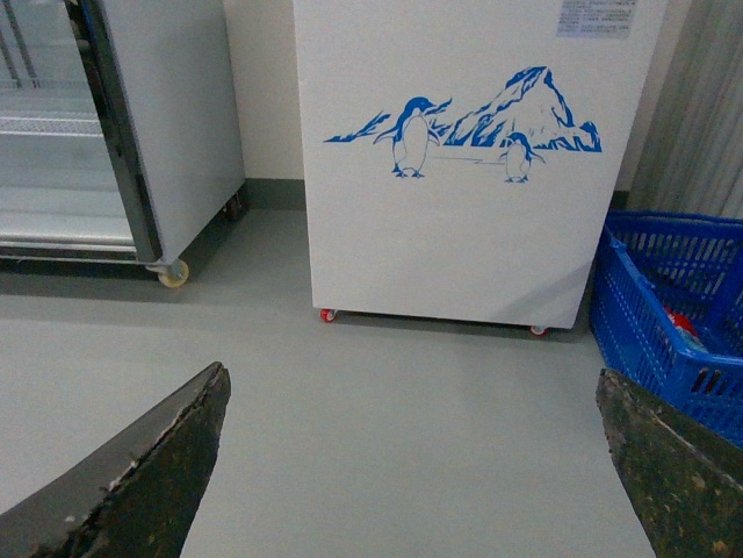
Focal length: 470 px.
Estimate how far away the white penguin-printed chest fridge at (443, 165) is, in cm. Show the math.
Real size ≈ 49.5 cm
Endpoints: (304, 165), (619, 165)
Size in the image = 619 − 304 = 315 px
Depth = focal length × real size / size in the image = 470 × 49.5 / 315 = 73.9 cm
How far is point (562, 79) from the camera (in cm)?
65.3
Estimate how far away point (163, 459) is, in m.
0.074
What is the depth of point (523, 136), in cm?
69.9
